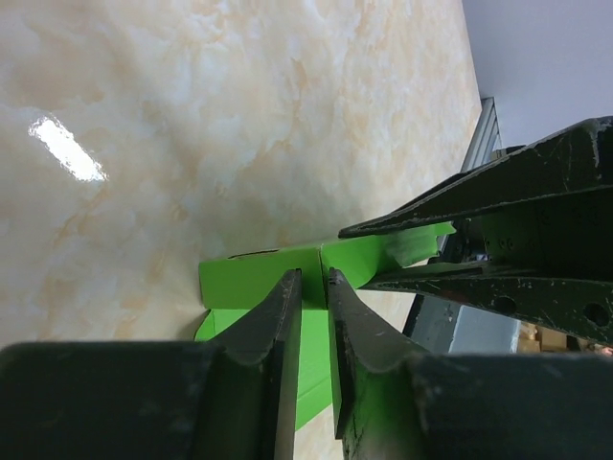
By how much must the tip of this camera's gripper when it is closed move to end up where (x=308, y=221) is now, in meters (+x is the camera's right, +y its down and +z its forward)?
(-0.003, -0.025, 0.117)

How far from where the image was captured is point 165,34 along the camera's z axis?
0.575ft

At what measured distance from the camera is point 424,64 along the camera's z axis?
0.437 meters

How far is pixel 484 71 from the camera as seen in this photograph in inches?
26.37

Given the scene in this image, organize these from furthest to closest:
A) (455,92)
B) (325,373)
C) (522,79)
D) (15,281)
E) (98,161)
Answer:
(522,79)
(455,92)
(325,373)
(98,161)
(15,281)

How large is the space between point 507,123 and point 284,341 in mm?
791

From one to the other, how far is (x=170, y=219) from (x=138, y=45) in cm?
7.9

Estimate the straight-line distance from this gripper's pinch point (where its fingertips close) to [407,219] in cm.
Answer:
5.3

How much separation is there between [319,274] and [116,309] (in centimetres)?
9.0

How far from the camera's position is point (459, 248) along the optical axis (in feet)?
1.701

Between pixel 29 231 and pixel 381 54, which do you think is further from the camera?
pixel 381 54

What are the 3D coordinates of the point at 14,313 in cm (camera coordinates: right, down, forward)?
(-10.6, 3.0, 13.2)

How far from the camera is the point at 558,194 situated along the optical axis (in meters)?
0.123

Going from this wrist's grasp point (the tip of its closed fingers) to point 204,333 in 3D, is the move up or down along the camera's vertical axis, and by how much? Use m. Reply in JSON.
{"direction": "down", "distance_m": 0.034}

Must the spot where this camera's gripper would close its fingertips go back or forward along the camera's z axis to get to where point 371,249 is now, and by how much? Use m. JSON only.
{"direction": "forward", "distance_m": 0.031}

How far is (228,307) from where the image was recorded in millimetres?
184

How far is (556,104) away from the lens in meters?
0.656

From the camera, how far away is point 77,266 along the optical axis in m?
0.147

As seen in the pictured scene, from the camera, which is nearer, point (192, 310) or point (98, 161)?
point (98, 161)

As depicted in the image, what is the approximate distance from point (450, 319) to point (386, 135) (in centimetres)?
28.1

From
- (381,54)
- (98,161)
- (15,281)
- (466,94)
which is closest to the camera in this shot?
(15,281)

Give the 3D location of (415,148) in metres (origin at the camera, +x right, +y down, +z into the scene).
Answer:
(0.116, -0.092, 0.418)

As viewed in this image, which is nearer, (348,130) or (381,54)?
(348,130)

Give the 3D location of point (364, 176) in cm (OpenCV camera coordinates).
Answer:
(4.7, -4.7, 32.9)

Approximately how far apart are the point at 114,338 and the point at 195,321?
4.1 cm

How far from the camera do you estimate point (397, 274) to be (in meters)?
0.179

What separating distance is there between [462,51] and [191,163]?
0.522 m
